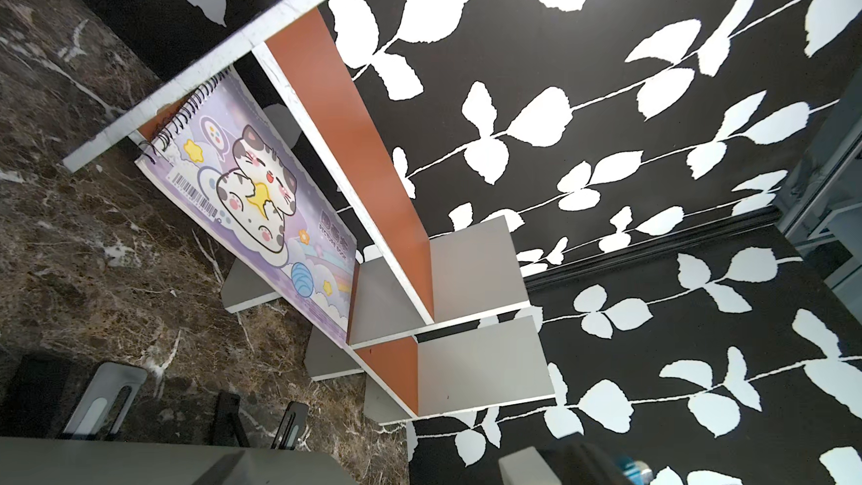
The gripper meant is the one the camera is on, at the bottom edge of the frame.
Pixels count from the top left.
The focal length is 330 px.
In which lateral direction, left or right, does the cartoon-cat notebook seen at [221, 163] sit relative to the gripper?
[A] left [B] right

[A] left

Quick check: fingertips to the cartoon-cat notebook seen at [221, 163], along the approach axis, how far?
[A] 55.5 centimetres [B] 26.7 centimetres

[B] 26.7 centimetres

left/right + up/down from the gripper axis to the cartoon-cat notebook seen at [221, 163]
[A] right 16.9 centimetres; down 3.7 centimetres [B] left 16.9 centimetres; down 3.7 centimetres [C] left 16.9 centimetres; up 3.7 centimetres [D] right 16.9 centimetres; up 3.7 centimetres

[C] left 16.9 centimetres; up 3.7 centimetres

